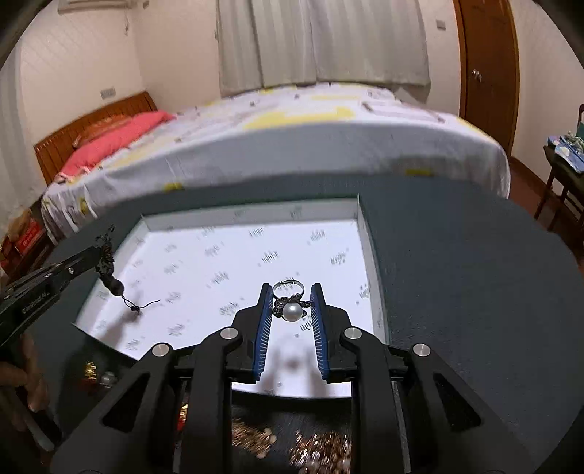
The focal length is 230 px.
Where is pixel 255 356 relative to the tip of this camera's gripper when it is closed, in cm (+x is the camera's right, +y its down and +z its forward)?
(-1.4, 0.5, -6.0)

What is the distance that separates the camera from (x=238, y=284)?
0.220 meters

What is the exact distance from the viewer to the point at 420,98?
53.70 inches

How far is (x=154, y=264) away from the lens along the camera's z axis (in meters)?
0.260

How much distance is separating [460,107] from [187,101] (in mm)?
2456

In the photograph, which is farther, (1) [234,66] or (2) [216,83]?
(2) [216,83]

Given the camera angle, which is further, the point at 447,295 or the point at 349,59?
the point at 349,59

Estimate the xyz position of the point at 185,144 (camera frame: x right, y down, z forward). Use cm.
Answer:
(-27.4, -23.3, 49.8)

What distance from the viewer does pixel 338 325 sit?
0.276 feet

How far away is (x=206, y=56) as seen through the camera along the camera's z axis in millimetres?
1362

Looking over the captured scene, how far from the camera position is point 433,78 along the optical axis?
121.4cm

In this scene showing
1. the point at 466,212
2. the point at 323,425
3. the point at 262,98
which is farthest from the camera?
the point at 262,98

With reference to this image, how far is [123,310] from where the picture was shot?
20.3cm

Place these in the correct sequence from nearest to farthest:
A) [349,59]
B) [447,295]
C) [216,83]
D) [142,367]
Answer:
[142,367] < [447,295] < [349,59] < [216,83]

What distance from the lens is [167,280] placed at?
0.235m

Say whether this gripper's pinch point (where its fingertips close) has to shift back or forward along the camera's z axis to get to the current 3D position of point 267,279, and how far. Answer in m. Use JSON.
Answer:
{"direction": "forward", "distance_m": 0.090}

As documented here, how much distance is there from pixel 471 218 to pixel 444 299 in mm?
168

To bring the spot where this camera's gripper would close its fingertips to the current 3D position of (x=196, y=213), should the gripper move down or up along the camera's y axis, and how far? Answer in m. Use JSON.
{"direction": "up", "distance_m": 0.066}

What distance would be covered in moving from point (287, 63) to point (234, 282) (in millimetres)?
1731

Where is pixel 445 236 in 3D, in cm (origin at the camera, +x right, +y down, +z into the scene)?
(19.3, 0.1, 23.6)

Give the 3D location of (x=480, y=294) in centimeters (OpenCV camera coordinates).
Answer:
(19.1, 6.1, 16.3)

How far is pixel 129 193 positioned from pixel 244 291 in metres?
0.580

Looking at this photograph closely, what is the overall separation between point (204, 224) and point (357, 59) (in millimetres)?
1671

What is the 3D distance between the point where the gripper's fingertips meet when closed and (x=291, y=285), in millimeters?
82

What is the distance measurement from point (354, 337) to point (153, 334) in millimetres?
204

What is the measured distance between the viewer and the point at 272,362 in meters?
0.155
